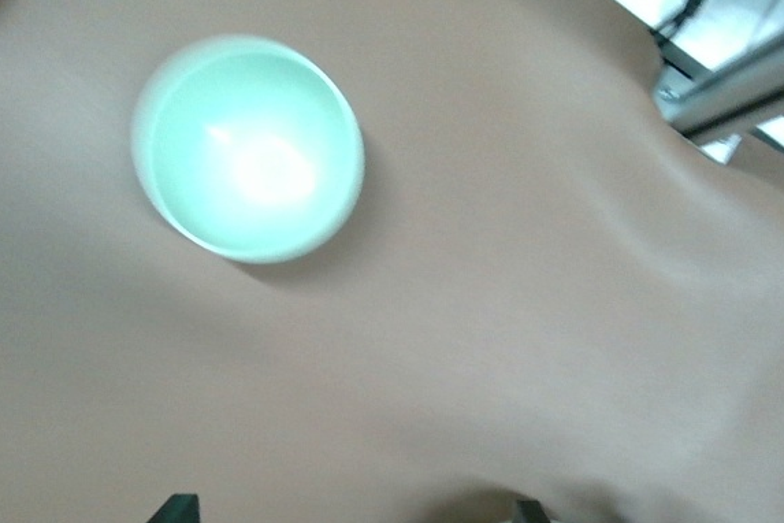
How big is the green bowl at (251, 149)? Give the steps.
Physical span ≈ 13.5 cm
Edges: (173, 225), (324, 74)
Apparent span = sqrt((324 - 173)^2 + (225 - 74)^2) = 214 px
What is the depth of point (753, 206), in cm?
42.5
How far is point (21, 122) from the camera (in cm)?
36.3
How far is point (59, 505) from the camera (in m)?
0.378
